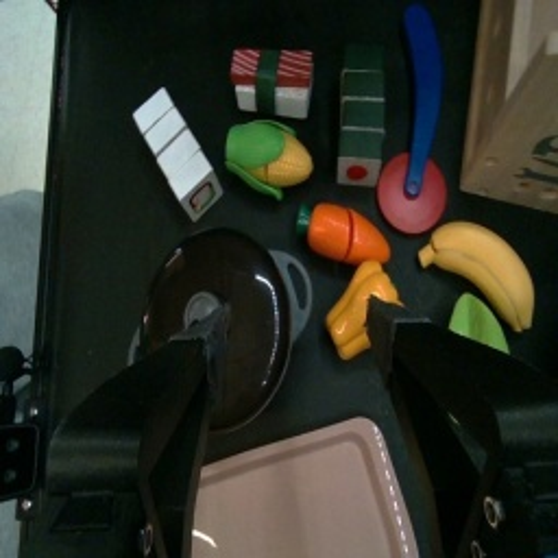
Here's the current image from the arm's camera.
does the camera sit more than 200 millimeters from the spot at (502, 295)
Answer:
Yes.
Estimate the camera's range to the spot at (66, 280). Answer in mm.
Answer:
328 millimeters.
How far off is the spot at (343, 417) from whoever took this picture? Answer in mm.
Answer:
277 millimeters.
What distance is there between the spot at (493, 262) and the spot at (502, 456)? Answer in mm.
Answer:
229 millimeters.
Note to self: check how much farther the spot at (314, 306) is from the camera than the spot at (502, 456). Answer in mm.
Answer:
229 millimeters.
